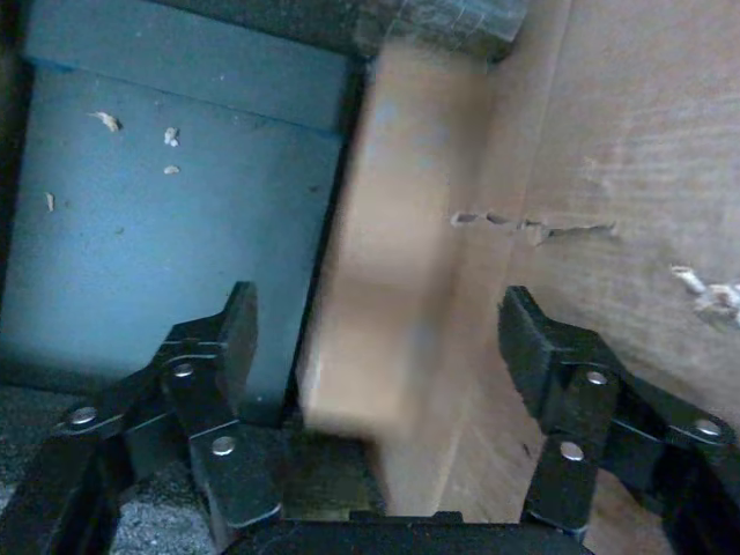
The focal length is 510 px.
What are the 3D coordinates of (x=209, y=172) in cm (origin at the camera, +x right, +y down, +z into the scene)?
(-9.3, -6.0, 28.8)

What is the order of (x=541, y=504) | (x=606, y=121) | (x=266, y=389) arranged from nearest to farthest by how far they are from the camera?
(x=541, y=504) → (x=606, y=121) → (x=266, y=389)

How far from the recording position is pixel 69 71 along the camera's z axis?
26.5cm

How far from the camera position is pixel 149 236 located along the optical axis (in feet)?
0.956

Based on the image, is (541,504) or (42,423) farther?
(42,423)

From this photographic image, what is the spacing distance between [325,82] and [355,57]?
21mm

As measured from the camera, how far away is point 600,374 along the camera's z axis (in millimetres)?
113

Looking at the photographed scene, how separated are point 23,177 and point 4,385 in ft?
0.397

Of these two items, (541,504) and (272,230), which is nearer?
(541,504)

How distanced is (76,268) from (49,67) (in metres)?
0.111

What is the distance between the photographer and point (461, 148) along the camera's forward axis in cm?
23.6

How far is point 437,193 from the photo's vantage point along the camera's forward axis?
240mm

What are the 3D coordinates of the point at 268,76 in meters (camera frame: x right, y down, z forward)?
(-0.055, -0.110, 0.274)

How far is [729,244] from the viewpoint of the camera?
115 mm

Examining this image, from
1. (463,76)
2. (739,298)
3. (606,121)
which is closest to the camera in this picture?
(739,298)

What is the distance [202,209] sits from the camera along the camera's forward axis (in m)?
0.292

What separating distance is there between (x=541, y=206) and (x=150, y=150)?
0.706 feet

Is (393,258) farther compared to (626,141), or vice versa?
(393,258)

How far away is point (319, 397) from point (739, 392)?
0.186 meters

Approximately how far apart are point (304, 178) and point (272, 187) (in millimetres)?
20

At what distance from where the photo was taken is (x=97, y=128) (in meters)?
0.275

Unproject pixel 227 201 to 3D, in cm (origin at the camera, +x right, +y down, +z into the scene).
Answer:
(-8.4, -4.4, 29.3)

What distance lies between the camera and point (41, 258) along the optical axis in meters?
0.287
